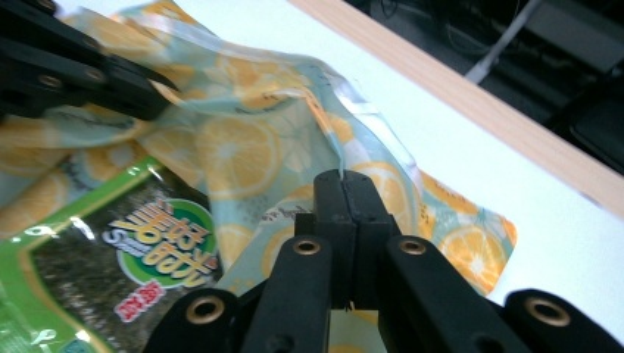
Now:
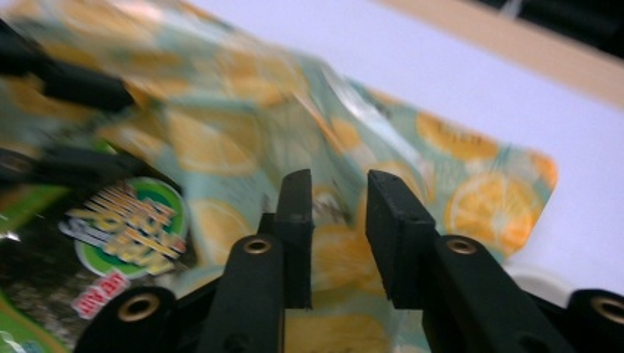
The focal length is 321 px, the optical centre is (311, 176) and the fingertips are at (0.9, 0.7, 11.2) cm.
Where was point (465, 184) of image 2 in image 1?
[456, 230]
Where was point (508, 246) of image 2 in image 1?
[485, 288]
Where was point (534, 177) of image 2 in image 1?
[503, 235]
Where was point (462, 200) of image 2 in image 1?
[453, 243]
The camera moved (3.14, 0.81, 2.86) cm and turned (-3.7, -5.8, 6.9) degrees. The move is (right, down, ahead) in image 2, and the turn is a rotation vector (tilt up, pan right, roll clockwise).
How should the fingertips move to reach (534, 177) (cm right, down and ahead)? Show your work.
In image 1: (503, 235)
Lens distortion: small
With the camera's turn undone = (503, 235) rotated by (3.7, 5.8, -6.9) degrees = (553, 190)
Shift in x = 553 - 534 = 19 px
Pixels from centre = 553 - 311 = 242 px
Depth = (focal length × move right - pixels from centre × move ahead) / shift = (321 × 3.14 - 242 × 2.86) / 19 = (1007.94 - 692.12) / 19 = 315.82 / 19 = 16.6 cm
Right of the camera ≈ 11.7 cm
Down from the camera ≈ 0.1 cm
Offset = (right, down, depth) - fingertips = (11.7, 0.1, 16.6) - (0.9, 0.7, 11.2) = (10.8, -0.6, 5.4) cm
Is that point where the fingertips would close? no
